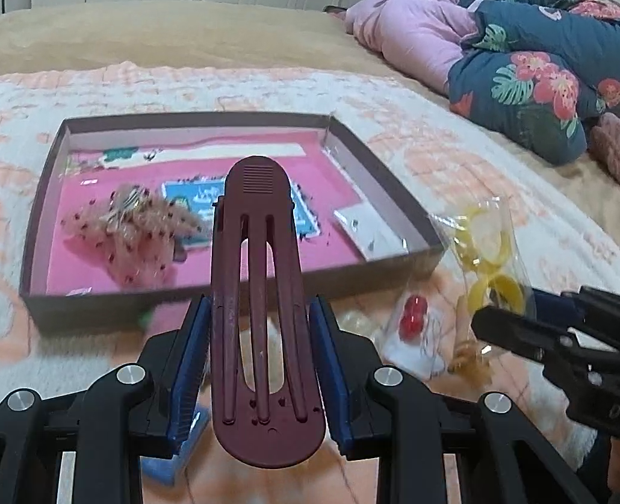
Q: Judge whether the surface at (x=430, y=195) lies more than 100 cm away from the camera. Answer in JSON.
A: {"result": false}
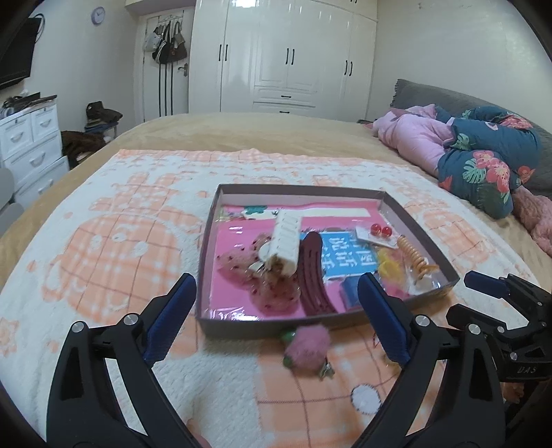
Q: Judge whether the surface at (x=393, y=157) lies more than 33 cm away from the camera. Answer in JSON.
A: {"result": true}
